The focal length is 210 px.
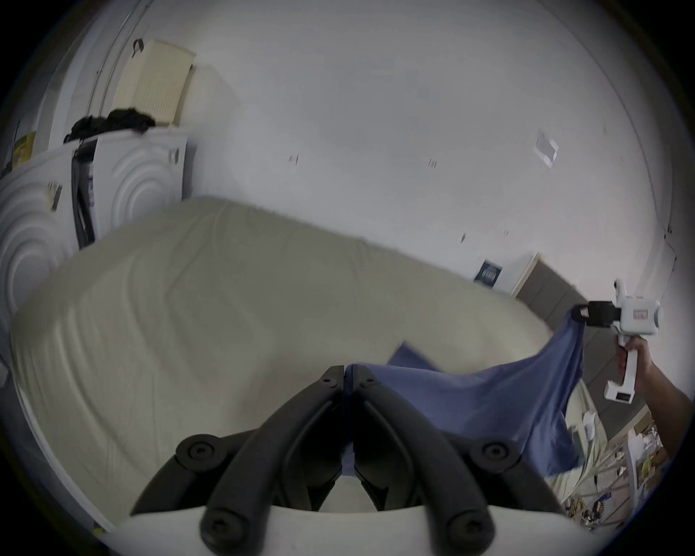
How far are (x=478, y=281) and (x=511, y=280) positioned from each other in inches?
11.56

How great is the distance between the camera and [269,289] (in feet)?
1.48

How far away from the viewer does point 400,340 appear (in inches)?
17.67

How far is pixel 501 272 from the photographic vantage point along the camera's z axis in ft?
3.64

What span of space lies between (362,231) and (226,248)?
2.244 ft

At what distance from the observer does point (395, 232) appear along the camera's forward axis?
1029 millimetres

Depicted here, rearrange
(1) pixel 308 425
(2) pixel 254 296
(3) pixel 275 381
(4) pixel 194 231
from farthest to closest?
(4) pixel 194 231
(2) pixel 254 296
(3) pixel 275 381
(1) pixel 308 425

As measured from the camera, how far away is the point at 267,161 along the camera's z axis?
870 millimetres

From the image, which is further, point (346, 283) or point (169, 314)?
point (346, 283)

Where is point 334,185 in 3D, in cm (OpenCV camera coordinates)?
(-6.4, -45.2, 92.5)

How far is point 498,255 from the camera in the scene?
1058 millimetres

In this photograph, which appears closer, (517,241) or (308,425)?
(308,425)

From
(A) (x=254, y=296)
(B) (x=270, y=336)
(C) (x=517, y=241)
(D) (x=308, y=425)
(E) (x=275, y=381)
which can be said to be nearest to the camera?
(D) (x=308, y=425)

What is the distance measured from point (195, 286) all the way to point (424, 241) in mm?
1030

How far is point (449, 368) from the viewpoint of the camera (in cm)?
41.3

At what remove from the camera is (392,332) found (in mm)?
462

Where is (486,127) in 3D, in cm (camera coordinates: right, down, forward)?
(71.2, -77.7, 70.4)

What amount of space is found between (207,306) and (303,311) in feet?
0.66

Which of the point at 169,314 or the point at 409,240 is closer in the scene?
the point at 169,314

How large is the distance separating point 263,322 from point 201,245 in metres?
0.33

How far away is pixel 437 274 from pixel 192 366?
0.94m

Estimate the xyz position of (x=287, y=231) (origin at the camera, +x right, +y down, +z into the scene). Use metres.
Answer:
(-0.232, -0.186, 0.764)

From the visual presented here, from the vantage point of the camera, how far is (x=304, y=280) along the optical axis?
1.729ft
